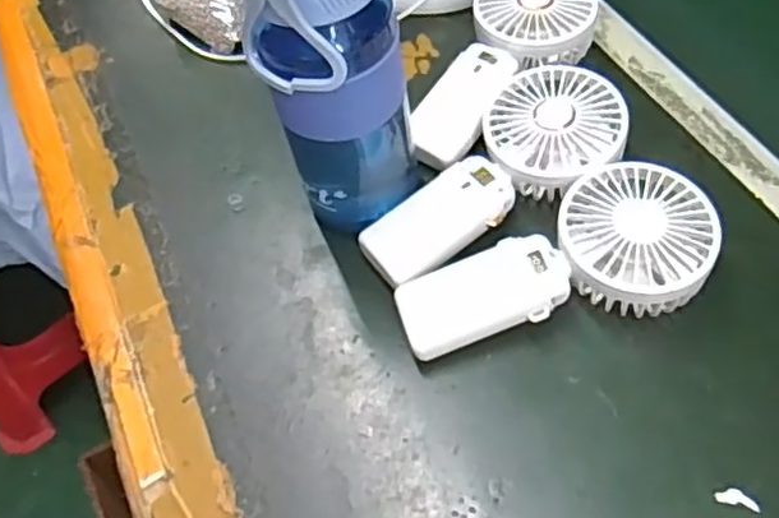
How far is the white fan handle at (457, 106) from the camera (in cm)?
52.4
